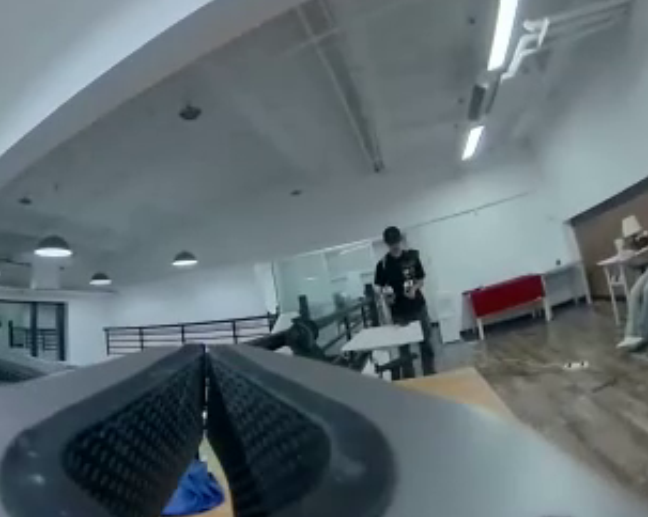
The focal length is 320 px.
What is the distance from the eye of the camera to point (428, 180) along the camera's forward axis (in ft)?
20.637

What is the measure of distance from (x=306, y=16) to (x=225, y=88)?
3.956 feet

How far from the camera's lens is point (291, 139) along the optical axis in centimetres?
440.3

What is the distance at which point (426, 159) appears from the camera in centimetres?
623.4

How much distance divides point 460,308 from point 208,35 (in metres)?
6.054

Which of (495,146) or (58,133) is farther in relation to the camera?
(495,146)

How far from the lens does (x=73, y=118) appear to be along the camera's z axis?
1145 millimetres

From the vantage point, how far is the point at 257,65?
278.9 centimetres

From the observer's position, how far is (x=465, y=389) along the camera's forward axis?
46.58 inches

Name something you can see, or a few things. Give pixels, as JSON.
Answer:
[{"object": "blue cloth", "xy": [189, 492]}]

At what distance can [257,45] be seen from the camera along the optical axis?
2.532 m

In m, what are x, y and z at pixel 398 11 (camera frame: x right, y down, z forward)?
(0.870, -2.215, 2.589)

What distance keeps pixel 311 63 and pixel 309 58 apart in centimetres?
6.6

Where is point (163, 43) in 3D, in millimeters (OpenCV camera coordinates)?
(-558, -802, 919)

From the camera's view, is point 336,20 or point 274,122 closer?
point 336,20

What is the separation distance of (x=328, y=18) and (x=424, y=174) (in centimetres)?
436.6

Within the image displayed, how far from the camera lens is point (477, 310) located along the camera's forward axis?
5.584 m

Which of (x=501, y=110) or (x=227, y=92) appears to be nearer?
(x=227, y=92)
